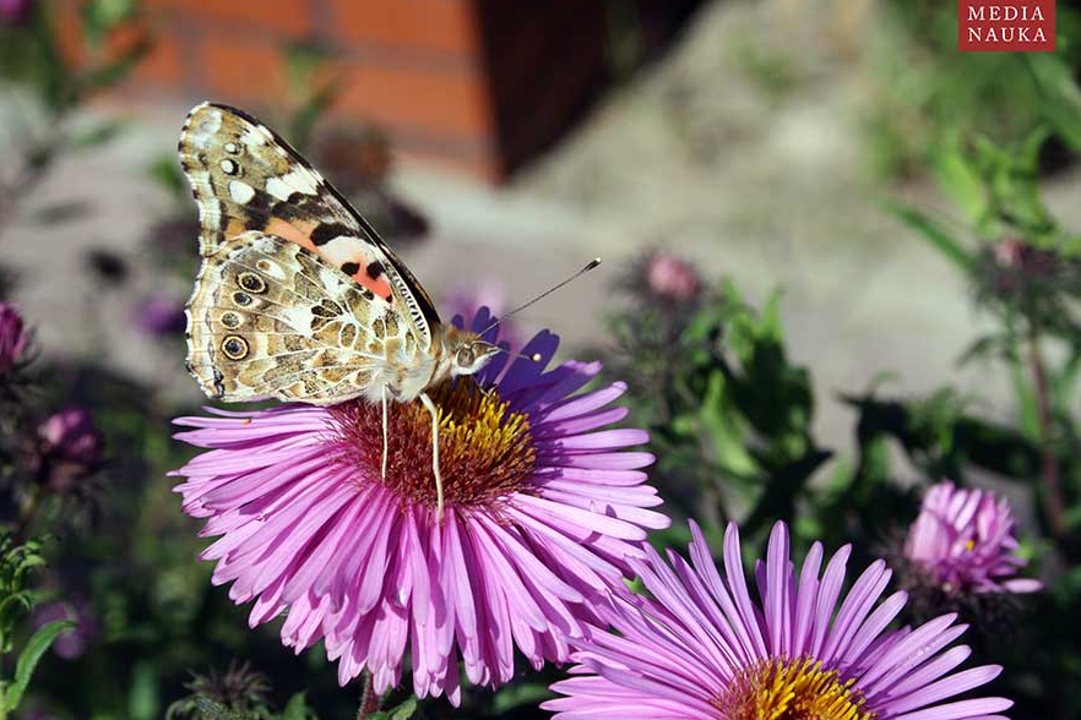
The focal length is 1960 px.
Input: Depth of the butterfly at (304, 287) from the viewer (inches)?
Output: About 8.1 in.
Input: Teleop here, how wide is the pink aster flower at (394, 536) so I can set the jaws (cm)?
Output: Around 4.3 cm, I'd say.
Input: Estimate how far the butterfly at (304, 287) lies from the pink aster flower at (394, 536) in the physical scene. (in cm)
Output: The distance is about 3.5 cm.
